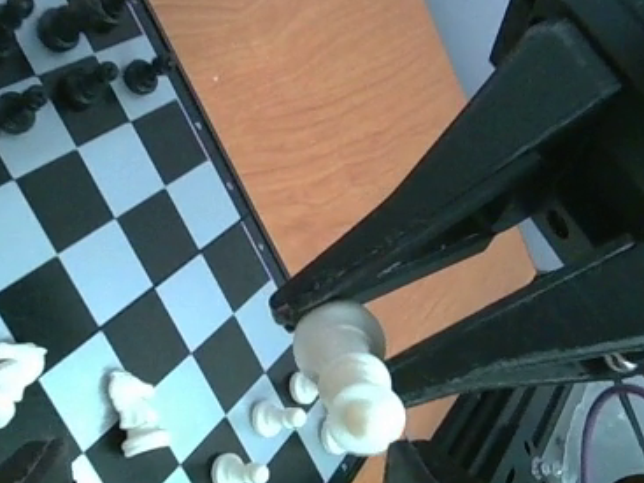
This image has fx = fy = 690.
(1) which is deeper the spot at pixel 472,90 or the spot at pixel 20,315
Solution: the spot at pixel 472,90
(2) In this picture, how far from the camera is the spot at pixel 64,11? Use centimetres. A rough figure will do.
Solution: approx. 25cm
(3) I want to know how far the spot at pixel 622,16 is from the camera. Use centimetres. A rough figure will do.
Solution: approx. 13cm
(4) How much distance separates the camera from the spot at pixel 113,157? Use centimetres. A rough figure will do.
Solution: approx. 27cm
